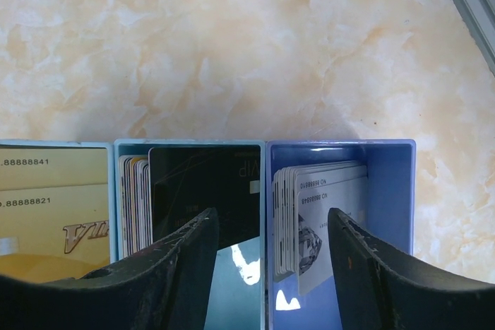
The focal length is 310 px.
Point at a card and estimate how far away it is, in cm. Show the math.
Pixel: (20, 169)
Opposite edges: (44, 148), (45, 187)
Apparent size = √((45 − 44)² + (187 − 148)²) = 39 px
Actual size ≈ 2.0 cm
Distance from the camera = focal length × actual size ÷ apparent size = 310 × 2.0 ÷ 39 = 15.9 cm
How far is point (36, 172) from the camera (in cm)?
15.9
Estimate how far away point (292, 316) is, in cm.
22.7
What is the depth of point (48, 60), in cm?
21.5
